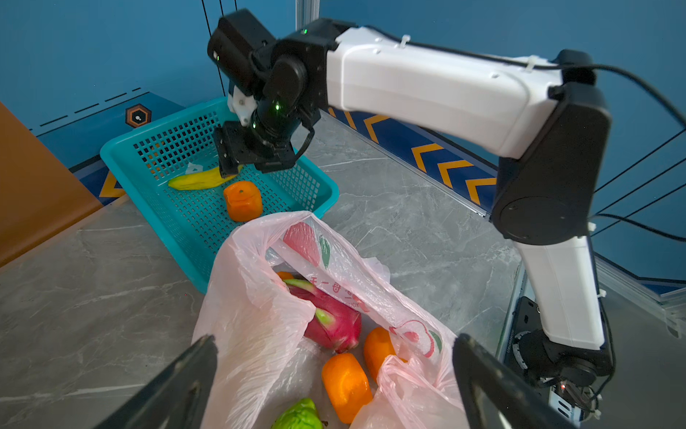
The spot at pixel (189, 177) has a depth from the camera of 486 mm.
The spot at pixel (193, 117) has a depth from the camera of 491 mm.
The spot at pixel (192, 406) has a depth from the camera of 80 mm.
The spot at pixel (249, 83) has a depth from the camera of 280 mm.
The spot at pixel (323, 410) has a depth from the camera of 352 mm.
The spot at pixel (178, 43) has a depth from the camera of 441 mm.
